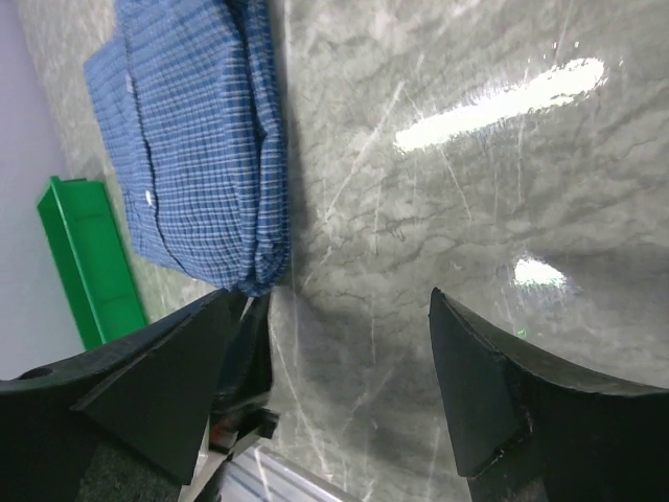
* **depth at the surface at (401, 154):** 0.196 meters
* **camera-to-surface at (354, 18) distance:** 0.195 meters
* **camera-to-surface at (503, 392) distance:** 0.077 meters
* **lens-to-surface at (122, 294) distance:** 0.591 meters
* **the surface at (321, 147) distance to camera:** 0.236 meters
